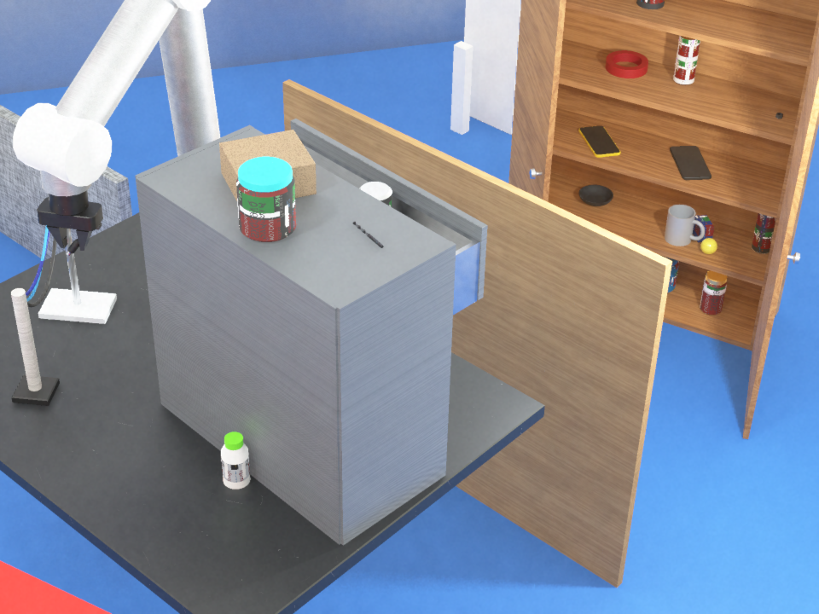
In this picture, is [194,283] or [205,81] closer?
[194,283]

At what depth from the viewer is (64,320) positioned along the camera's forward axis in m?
2.703

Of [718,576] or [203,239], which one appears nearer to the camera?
[203,239]

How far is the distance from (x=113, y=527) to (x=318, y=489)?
338 millimetres

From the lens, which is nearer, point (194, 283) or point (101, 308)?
point (194, 283)

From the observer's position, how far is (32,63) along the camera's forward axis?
486.1 centimetres

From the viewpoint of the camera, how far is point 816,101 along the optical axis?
3.002 meters

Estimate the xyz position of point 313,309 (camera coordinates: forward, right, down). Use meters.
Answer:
(2.024, -0.134, 0.003)

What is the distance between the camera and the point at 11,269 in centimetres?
409.2

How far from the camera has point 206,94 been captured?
7.984 feet

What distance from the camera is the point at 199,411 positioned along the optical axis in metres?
2.424

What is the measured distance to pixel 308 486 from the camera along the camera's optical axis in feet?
7.399

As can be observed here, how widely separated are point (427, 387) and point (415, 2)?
123.79 inches

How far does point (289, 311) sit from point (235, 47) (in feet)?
10.275

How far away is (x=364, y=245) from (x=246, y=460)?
1.493 ft

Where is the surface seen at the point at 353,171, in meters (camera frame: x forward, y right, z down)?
(2.340, -0.090, -0.219)

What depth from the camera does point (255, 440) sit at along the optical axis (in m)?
2.320
